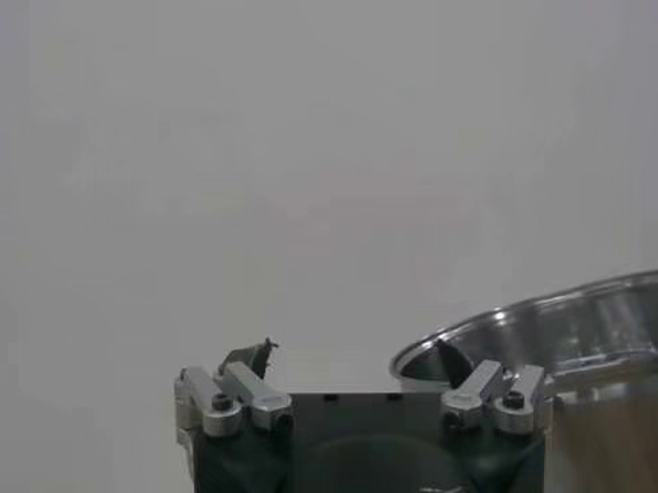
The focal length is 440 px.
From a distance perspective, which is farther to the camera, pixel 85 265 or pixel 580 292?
pixel 85 265

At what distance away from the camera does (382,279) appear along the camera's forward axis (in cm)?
67.6

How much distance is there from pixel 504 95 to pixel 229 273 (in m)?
0.530

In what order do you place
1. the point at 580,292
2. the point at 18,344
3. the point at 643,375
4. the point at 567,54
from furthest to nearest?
the point at 567,54 > the point at 18,344 > the point at 580,292 > the point at 643,375

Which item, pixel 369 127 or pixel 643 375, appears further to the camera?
pixel 369 127

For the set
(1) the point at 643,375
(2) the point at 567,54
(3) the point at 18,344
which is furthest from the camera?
(2) the point at 567,54

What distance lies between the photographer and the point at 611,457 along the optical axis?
0.207 metres

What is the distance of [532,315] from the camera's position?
0.442 m

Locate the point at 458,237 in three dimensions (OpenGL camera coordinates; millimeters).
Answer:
(205, 14, -693)

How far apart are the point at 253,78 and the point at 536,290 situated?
21.79 inches

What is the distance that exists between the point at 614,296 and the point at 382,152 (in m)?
0.387

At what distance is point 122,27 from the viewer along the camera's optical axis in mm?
659

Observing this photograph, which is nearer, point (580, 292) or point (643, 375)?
point (643, 375)

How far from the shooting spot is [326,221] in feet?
2.213

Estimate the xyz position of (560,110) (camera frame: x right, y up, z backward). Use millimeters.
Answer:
(392, 230, -739)

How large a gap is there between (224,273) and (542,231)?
508 mm

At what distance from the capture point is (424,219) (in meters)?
0.691

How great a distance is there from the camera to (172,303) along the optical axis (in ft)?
2.109

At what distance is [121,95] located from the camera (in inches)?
25.68

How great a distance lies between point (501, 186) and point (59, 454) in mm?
770

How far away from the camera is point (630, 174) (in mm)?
743

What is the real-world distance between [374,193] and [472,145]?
183 mm

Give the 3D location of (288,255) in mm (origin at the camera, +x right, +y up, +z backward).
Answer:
(-60, -13, -665)
